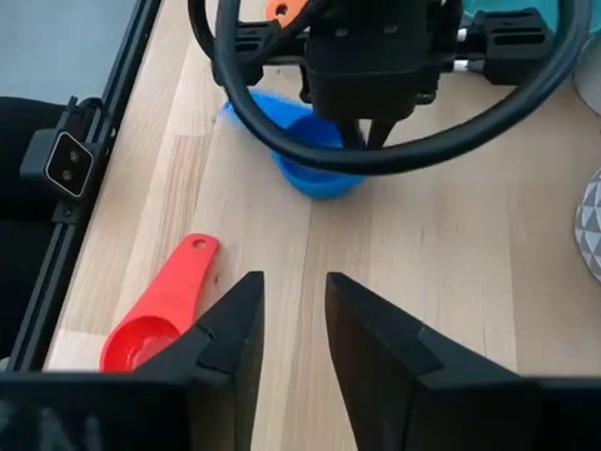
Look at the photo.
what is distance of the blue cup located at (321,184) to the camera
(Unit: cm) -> 28.9 cm
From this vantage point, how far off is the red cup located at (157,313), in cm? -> 26.2 cm
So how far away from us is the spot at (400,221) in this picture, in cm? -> 29.3 cm
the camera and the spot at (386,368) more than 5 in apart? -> no
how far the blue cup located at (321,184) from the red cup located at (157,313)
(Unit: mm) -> 144 mm
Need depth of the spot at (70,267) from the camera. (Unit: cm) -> 31.1 cm
